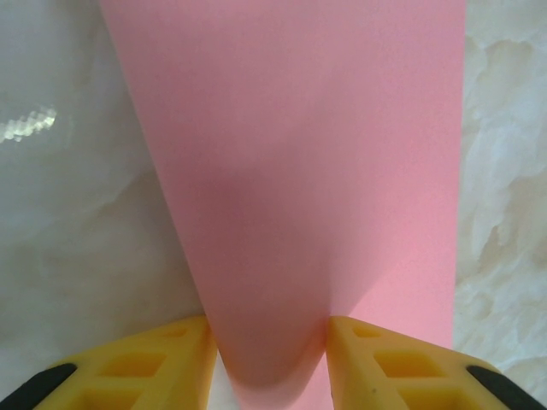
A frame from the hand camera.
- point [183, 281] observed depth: 8.4 centimeters
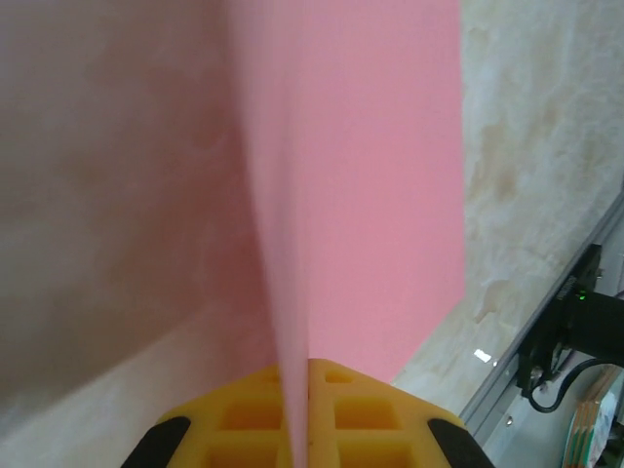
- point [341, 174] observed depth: 13.7 centimeters
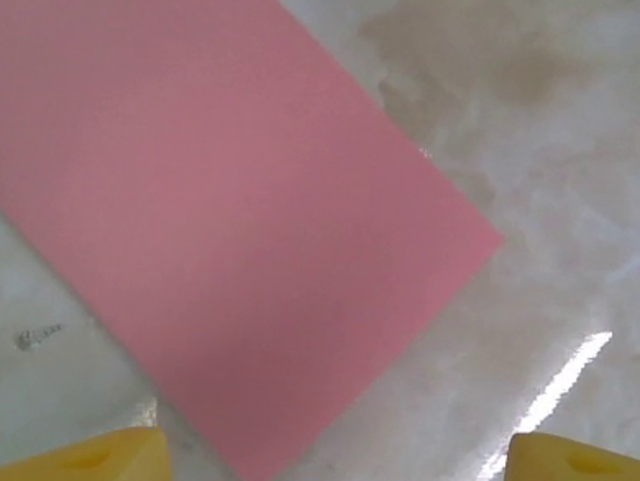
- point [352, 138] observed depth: 17.8 centimeters
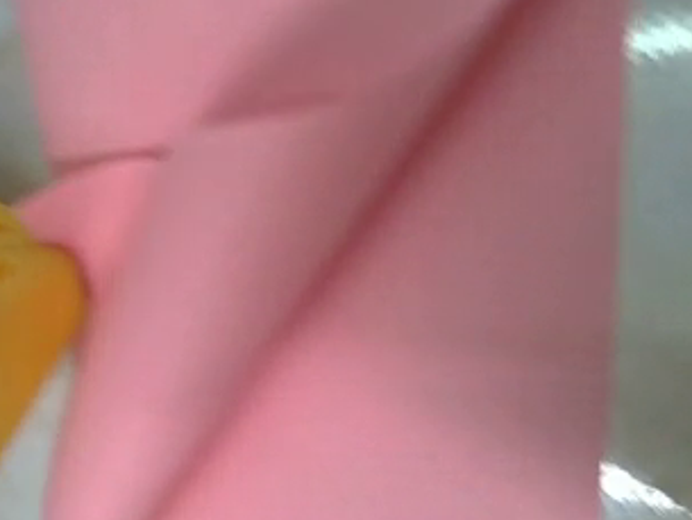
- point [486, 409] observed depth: 11.6 centimeters
